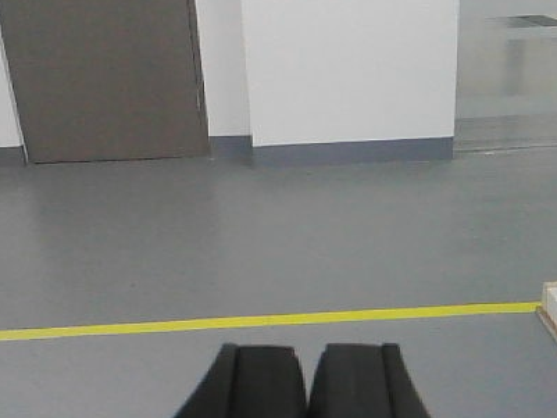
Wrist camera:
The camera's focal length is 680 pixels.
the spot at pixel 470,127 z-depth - 3.26 m.
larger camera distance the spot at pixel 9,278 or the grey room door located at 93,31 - The grey room door located at 93,31.
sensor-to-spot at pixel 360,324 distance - 1.88 m.
